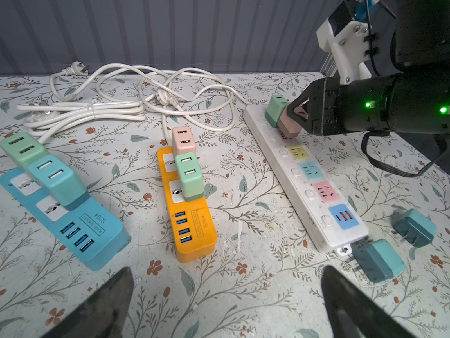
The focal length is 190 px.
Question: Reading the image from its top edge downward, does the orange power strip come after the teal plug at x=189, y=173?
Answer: yes

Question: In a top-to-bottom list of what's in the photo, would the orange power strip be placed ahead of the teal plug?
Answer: no

